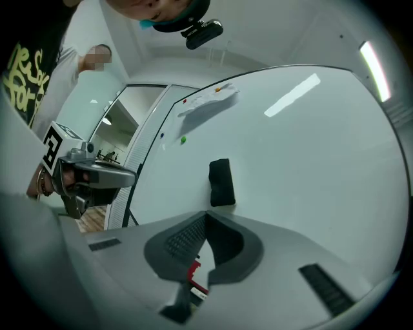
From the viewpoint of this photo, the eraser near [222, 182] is 21 centimeters away.
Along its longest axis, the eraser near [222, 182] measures 11 centimeters.
